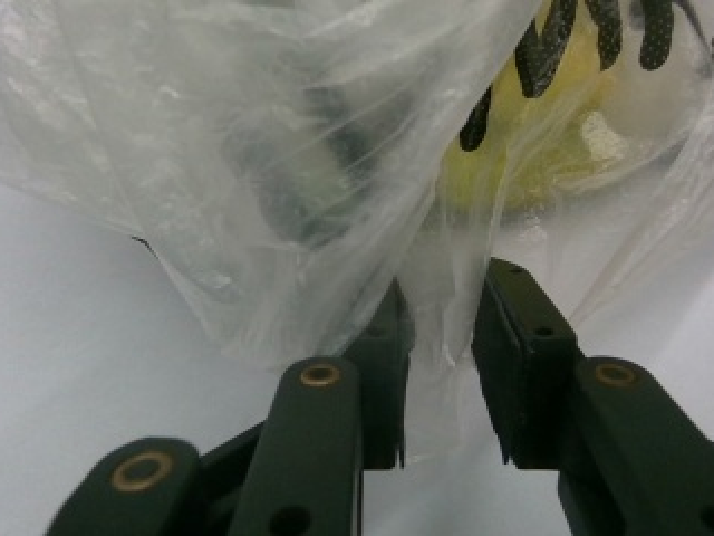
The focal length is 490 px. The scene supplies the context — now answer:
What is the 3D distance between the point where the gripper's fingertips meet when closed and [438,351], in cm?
1.4

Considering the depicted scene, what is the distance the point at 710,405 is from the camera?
13.9 cm

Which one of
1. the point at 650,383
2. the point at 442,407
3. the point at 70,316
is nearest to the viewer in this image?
the point at 650,383

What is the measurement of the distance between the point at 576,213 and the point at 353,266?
0.082 m

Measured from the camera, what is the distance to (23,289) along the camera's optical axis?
0.133 meters

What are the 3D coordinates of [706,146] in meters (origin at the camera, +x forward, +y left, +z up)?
(0.148, -0.113, 0.039)

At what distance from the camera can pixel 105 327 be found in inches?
5.17

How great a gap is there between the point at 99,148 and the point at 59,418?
0.218 ft

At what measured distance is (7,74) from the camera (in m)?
0.107

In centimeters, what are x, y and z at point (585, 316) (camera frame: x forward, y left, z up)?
(13.4, -6.6, -1.4)

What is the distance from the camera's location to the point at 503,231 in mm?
133

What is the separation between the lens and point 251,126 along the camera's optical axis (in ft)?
0.351

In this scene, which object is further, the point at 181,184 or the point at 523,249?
the point at 523,249

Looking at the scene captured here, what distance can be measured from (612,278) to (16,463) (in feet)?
0.534

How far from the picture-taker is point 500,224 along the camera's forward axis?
0.424 feet

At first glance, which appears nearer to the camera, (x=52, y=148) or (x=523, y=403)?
(x=523, y=403)

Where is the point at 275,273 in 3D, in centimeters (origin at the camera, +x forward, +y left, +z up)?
(10.3, 1.7, -0.1)

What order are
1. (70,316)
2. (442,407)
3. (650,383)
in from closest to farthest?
(650,383) → (442,407) → (70,316)

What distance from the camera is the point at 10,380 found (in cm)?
12.5

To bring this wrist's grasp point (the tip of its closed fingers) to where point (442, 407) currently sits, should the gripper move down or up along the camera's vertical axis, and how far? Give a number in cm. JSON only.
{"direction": "down", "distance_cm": 2.4}

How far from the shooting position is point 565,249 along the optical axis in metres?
0.137

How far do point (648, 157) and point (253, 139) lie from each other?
122 mm

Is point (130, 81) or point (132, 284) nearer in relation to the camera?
point (130, 81)

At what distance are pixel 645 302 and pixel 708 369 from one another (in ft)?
0.092

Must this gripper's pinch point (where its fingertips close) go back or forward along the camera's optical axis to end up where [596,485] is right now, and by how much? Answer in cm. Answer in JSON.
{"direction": "back", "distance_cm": 5.1}

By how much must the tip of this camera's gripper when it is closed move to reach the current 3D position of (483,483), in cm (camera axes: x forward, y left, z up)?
(1.4, -1.6, -5.0)

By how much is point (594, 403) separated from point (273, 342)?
0.063 meters
